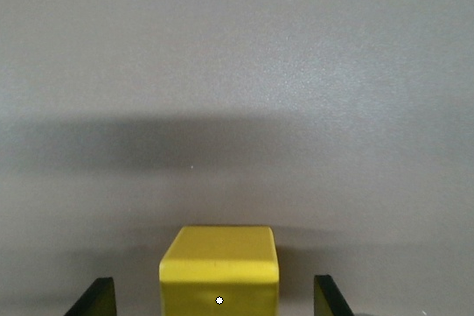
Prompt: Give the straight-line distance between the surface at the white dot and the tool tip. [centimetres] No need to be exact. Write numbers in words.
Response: three centimetres

